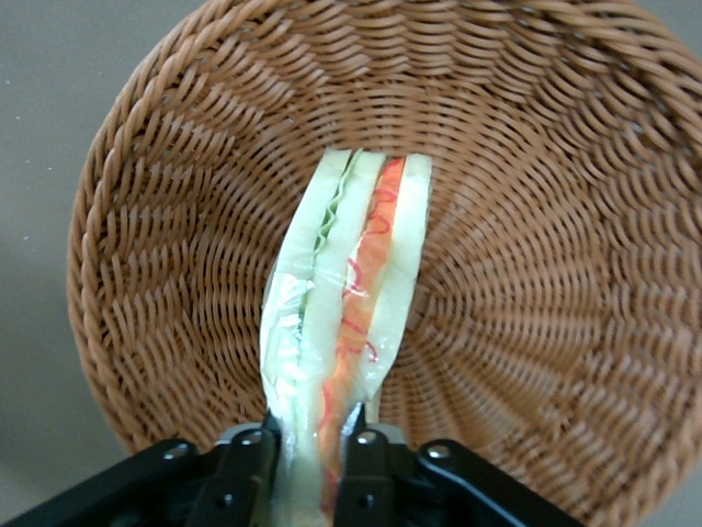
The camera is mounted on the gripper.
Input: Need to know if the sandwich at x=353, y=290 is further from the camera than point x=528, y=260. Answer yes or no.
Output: No
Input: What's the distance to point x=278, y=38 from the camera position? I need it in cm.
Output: 16.9cm
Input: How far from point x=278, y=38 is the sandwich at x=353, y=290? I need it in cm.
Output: 10.6cm
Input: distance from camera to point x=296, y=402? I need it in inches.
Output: 5.2in
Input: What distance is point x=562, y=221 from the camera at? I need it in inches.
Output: 8.2in
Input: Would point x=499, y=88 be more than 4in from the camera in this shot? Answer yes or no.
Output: Yes
